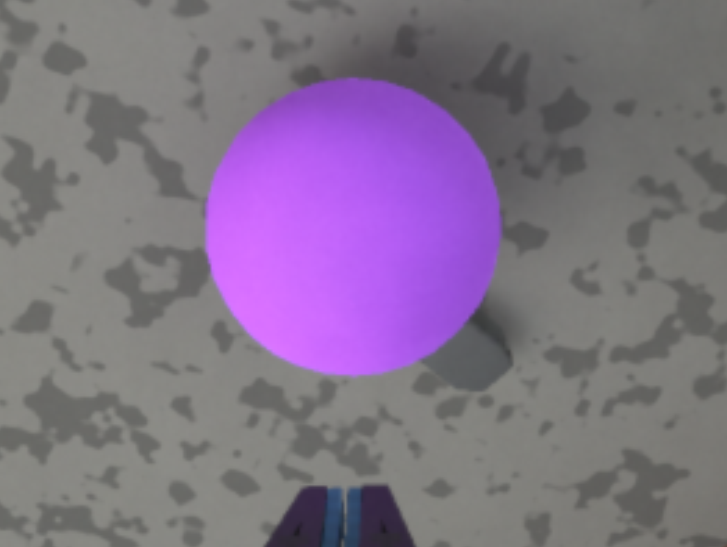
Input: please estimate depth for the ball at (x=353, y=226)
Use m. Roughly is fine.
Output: Roughly 0.13 m.
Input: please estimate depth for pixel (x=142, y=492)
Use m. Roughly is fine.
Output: Roughly 0.23 m.
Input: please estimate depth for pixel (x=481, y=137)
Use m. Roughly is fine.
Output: Roughly 0.18 m.
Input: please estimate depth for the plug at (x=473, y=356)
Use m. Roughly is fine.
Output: Roughly 0.20 m.
